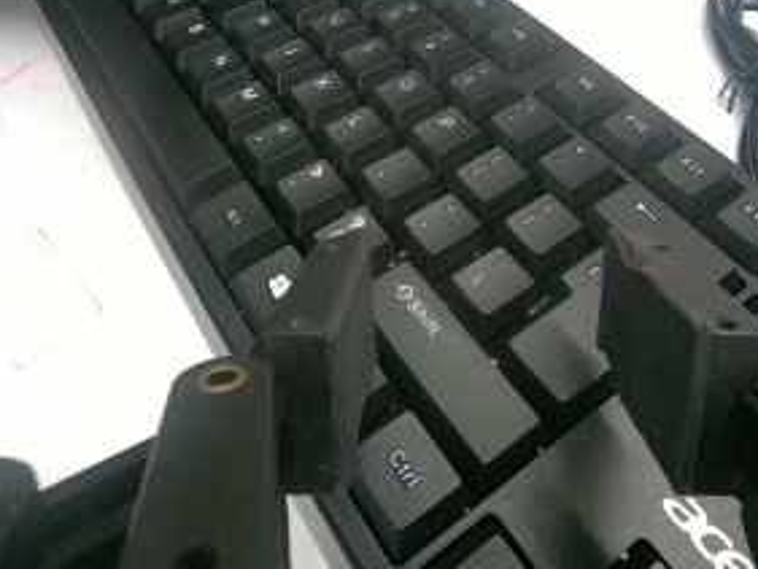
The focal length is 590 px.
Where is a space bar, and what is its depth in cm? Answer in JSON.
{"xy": [195, 168], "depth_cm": 15.0}
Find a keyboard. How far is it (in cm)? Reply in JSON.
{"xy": [330, 90], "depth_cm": 16.4}
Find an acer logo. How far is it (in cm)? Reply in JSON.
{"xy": [681, 513], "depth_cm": 10.5}
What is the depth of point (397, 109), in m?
0.158
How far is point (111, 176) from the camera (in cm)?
17.3
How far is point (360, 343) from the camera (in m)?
0.086
